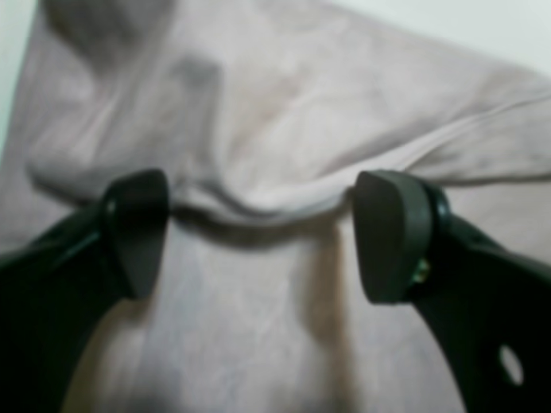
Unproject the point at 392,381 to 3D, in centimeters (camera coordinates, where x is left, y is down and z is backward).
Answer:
(-5.6, 8.5, -15.1)

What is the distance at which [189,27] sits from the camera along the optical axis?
133 mm

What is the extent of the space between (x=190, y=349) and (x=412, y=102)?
15.8 centimetres

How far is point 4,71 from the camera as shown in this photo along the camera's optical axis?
12.0 centimetres

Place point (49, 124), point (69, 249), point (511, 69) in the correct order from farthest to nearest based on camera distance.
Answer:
point (511, 69)
point (49, 124)
point (69, 249)

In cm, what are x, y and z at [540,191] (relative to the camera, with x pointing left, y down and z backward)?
(-14.5, -0.8, -17.5)

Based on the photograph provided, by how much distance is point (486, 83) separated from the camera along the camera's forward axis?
170 millimetres

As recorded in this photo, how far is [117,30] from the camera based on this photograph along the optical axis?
0.422 feet

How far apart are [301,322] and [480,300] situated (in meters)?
0.09

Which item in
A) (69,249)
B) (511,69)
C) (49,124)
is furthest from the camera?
(511,69)

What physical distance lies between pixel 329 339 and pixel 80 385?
107 millimetres

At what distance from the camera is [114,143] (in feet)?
0.41

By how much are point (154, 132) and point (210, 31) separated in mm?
51

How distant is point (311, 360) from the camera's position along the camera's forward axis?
143mm

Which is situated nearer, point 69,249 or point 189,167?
point 69,249

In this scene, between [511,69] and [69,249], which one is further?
[511,69]

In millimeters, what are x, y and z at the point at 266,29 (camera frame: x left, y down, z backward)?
(5, -82, -145)

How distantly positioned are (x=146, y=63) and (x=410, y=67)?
12.7cm

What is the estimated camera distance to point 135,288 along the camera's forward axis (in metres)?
0.08

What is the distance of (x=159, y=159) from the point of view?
130 mm

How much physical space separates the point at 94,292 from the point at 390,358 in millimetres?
137

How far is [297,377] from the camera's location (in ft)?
0.46
